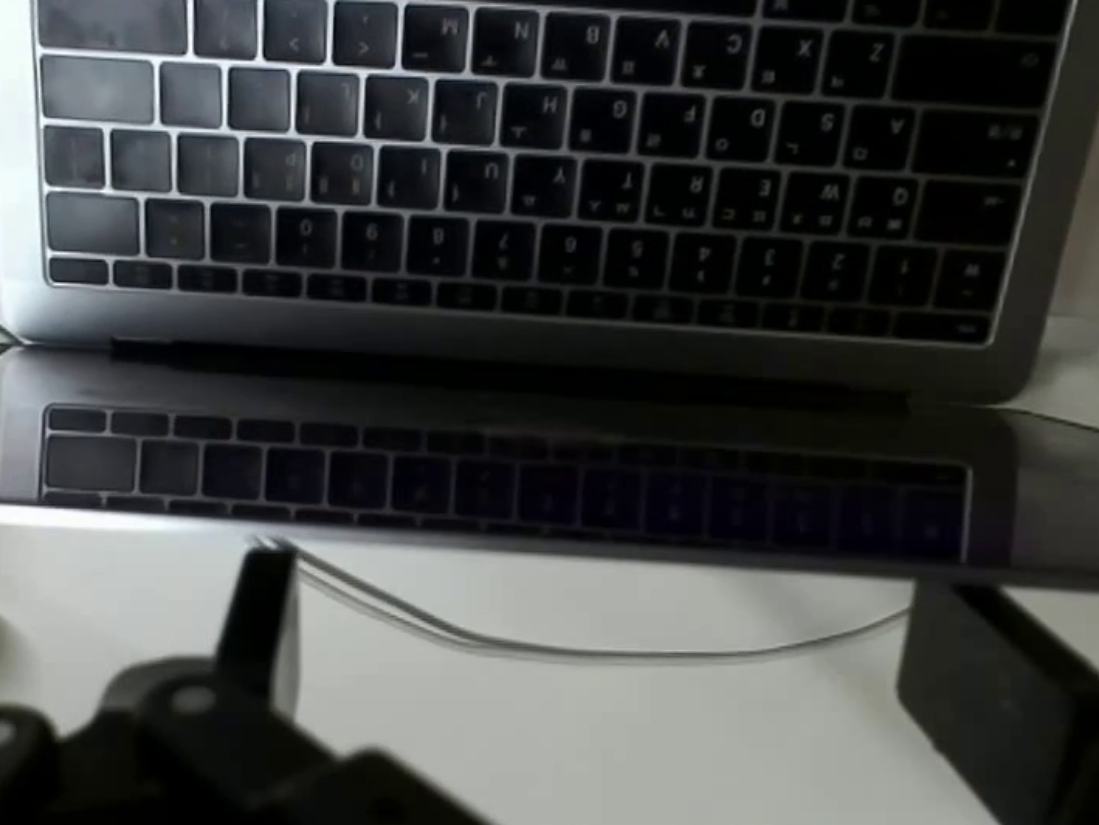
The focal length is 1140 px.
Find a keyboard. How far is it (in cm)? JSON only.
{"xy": [394, 117], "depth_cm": 31.8}
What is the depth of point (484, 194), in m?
0.324
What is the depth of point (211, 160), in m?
0.324
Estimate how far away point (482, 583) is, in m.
0.377
